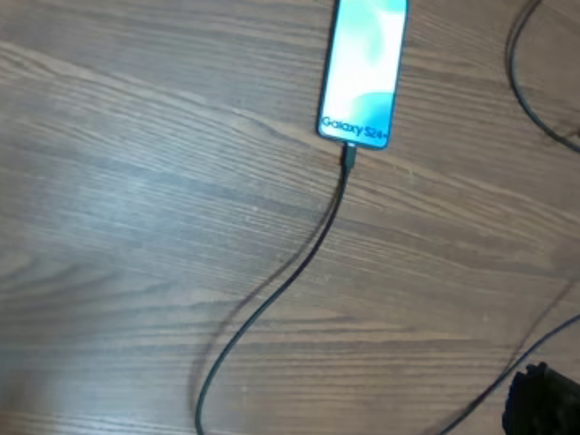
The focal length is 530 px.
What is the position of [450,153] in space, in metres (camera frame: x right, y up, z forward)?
(0.164, 0.066, 0.564)

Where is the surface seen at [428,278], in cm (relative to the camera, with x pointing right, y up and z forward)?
(13.8, -6.2, 55.5)

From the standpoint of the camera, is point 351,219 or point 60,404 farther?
point 351,219

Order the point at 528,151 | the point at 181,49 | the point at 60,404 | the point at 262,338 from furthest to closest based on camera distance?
the point at 528,151 > the point at 262,338 > the point at 181,49 > the point at 60,404

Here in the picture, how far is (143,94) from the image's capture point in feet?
1.424

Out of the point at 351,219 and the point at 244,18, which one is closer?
the point at 244,18

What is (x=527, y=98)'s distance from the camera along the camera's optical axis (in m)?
0.606

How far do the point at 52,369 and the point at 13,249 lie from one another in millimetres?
102

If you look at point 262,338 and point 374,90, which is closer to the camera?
point 262,338

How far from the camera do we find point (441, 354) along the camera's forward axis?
56.3 cm

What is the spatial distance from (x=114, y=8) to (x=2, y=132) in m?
0.137

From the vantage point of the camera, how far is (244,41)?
470 millimetres

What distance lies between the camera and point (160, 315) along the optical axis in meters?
0.443

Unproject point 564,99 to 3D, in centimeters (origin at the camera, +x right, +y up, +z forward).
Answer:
(30.8, 13.4, 62.9)

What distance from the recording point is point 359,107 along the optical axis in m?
0.508

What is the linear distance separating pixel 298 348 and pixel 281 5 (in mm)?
317

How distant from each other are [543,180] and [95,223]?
484 mm

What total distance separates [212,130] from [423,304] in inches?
10.89

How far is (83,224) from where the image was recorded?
41.6cm

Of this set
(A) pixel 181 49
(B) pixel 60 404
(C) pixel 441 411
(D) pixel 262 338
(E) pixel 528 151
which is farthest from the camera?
(E) pixel 528 151

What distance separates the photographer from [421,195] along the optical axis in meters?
0.550

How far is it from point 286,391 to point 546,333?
317 mm

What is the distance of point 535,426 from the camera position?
0.281 ft
